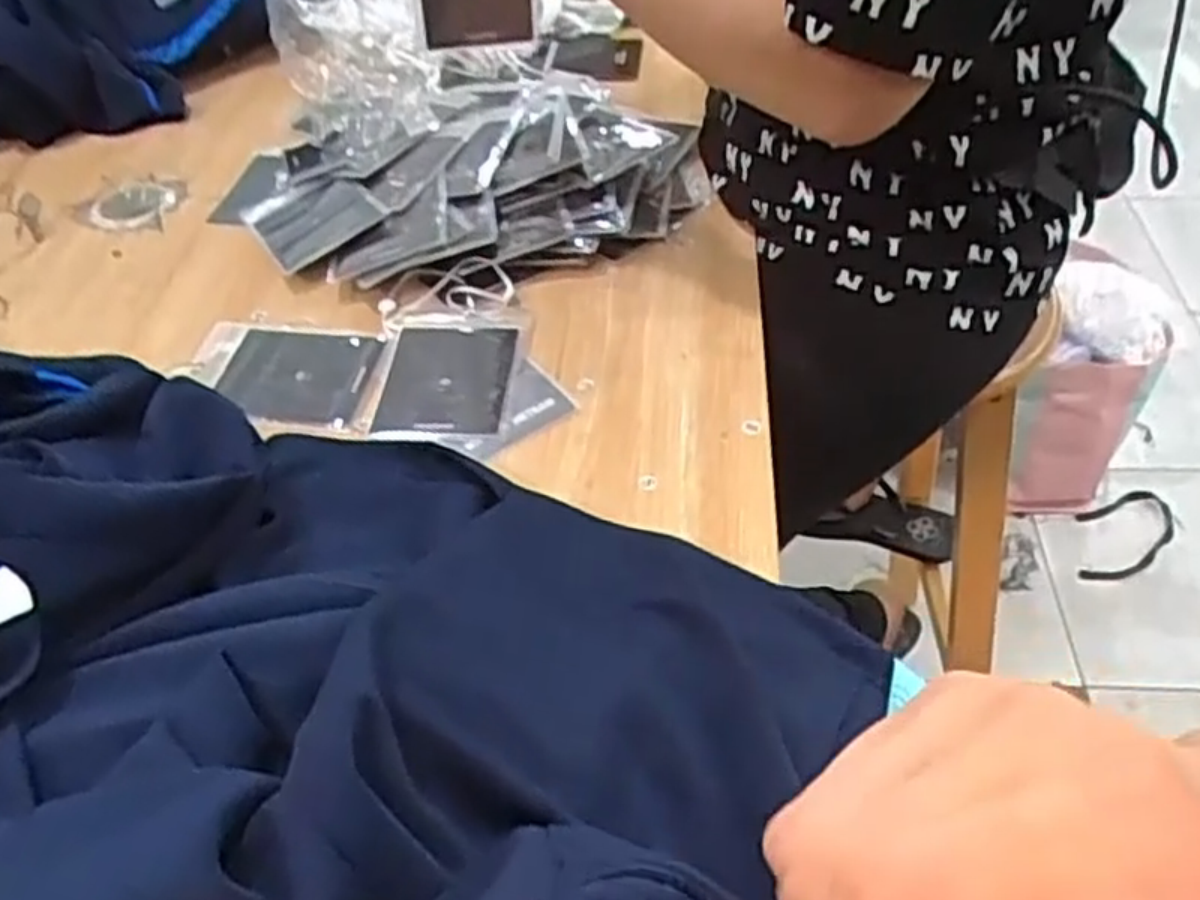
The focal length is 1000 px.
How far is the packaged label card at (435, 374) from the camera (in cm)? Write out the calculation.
Edges: (370, 430), (517, 329)
Actual span ~ 11.3 cm
Apparent span = sqrt((517 - 370)**2 + (430 - 329)**2) = 178 px
Distance = focal length * actual span / apparent span = 1000 * 11.3 / 178 = 63.5 cm
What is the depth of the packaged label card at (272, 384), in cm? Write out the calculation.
Edges: (183, 373), (369, 388)
Actual span ~ 12.2 cm
Apparent span = sqrt((369 - 183)**2 + (388 - 373)**2) = 187 px
Distance = focal length * actual span / apparent span = 1000 * 12.2 / 187 = 65.2 cm
